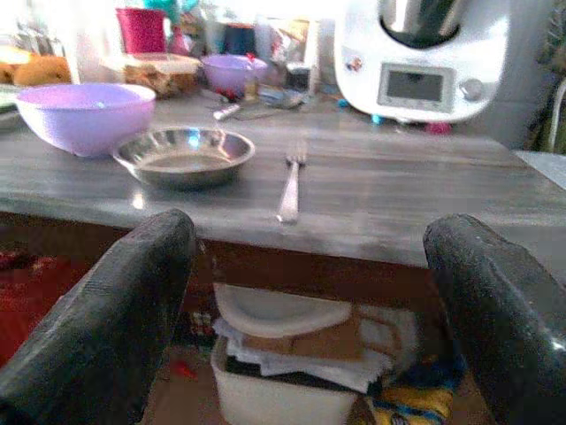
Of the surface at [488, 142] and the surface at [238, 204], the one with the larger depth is the surface at [488, 142].
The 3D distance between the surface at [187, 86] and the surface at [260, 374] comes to sixty-one centimetres.
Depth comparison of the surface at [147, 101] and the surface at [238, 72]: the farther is the surface at [238, 72].
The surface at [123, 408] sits six centimetres from the camera.
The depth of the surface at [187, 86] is seventy-one centimetres.
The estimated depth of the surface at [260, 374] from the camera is seventy-five centimetres.
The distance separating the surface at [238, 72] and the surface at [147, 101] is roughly thirty-seven centimetres.
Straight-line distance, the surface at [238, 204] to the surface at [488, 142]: forty-six centimetres.
